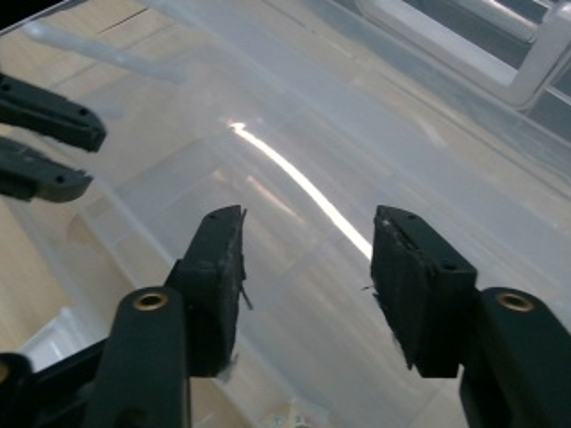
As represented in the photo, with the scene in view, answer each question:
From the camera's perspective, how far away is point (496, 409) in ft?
0.212

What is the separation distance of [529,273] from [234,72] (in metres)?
0.360

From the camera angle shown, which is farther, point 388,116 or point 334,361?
point 388,116

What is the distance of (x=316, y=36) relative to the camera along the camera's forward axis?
48.6 cm

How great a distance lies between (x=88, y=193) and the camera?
348 millimetres

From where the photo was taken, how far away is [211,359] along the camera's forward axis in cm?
7.5

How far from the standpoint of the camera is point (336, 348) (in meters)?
0.299

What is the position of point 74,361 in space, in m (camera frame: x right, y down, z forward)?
(-0.034, 0.024, 0.061)

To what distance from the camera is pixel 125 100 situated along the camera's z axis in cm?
40.8

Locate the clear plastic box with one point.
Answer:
(298, 188)

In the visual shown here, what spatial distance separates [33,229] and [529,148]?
493 mm

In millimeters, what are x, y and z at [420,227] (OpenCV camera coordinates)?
(31, 3, 90)

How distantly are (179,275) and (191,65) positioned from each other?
1.392 feet

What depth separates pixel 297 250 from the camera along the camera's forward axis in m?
0.337

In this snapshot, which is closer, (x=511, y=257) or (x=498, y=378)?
(x=498, y=378)

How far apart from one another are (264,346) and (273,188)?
0.145 meters

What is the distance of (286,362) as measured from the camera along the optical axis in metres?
0.290

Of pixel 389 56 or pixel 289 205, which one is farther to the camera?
pixel 389 56
